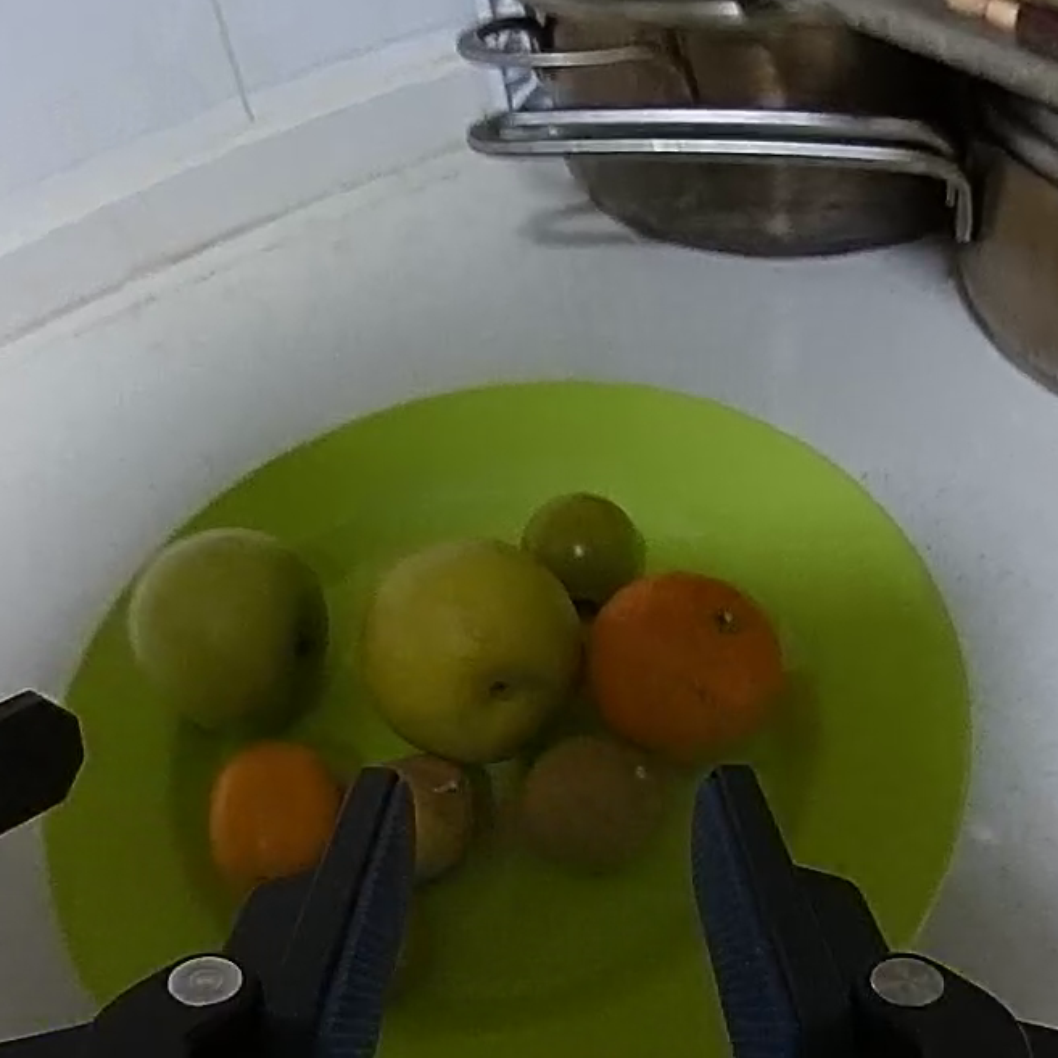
Q1. What does the green apple at pixel 471,643 measure across in mm? Roughly is fine.
A1. 46

Q2. What's the 3D distance the lime green plate at pixel 551,1021 to the green apple at pixel 471,643 in mm? Roughly is fine.
A2. 78

Q3. Distance of the small orange at pixel 685,651 from the lens in mm? Roughly is fine.
A3. 198

